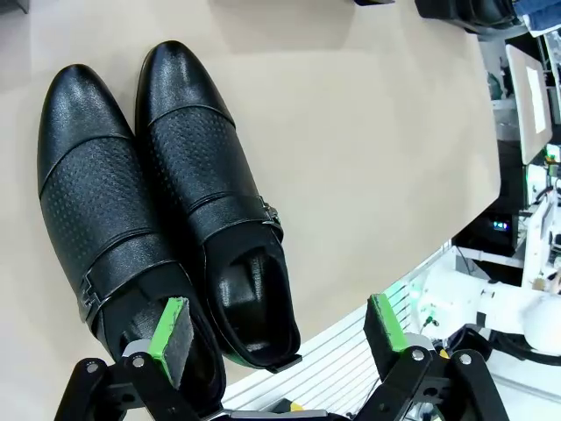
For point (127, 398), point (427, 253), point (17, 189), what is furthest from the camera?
point (427, 253)

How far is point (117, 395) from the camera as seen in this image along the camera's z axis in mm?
85

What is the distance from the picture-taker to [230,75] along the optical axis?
0.914ft

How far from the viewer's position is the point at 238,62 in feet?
0.923

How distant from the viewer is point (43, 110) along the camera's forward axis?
0.175 metres

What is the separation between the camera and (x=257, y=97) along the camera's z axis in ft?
0.973

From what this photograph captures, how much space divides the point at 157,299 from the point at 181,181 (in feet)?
0.262

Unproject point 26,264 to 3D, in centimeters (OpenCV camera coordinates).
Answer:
(-20.3, 3.9, 19.5)

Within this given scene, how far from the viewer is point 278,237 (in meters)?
0.229

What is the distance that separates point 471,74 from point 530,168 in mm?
1088

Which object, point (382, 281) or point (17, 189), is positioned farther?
point (382, 281)

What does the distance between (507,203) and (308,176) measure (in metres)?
1.462

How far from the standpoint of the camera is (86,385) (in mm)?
77

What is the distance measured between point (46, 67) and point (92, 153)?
0.341 feet

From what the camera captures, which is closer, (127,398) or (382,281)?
(127,398)

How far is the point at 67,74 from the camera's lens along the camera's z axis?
0.562 feet

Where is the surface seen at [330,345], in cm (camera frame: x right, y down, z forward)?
(9.8, 25.0, 57.4)

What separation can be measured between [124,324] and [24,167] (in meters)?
0.148

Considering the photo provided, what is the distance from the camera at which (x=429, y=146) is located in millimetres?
468

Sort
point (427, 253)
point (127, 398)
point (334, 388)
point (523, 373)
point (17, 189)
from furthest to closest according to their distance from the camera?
point (523, 373) > point (334, 388) > point (427, 253) > point (17, 189) > point (127, 398)

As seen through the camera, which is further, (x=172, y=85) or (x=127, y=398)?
(x=172, y=85)

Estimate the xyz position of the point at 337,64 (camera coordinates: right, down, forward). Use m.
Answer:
(0.068, -0.181, 0.349)

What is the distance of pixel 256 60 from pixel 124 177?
184mm
